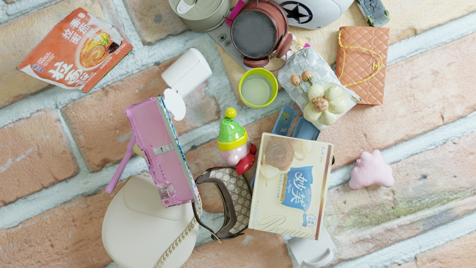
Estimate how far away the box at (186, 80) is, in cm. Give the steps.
Opposite edges: (202, 54), (166, 108)
Real span ≈ 14.3 cm
Apparent span = √((202 - 166)² + (108 - 54)²) = 65 px
Focal length ≈ 340 px
Depth = focal length × real span / apparent span = 340 × 14.3 / 65 = 74.8 cm
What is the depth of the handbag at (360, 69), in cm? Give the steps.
Opposite edges: (366, 26), (359, 103)
Real span ≈ 17.7 cm
Apparent span = √((366 - 359)² + (103 - 26)²) = 77 px
Depth = focal length × real span / apparent span = 340 × 17.7 / 77 = 78.2 cm
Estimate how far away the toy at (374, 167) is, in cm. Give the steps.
Opposite edges: (348, 182), (394, 181)
Real span ≈ 10.6 cm
Apparent span = √((394 - 348)² + (182 - 181)²) = 46 px
Depth = focal length × real span / apparent span = 340 × 10.6 / 46 = 78.3 cm
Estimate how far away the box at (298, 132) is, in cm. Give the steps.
Opposite edges: (287, 106), (251, 189)
Real span ≈ 21.1 cm
Apparent span = √((287 - 251)² + (189 - 106)²) = 90 px
Depth = focal length × real span / apparent span = 340 × 21.1 / 90 = 79.7 cm
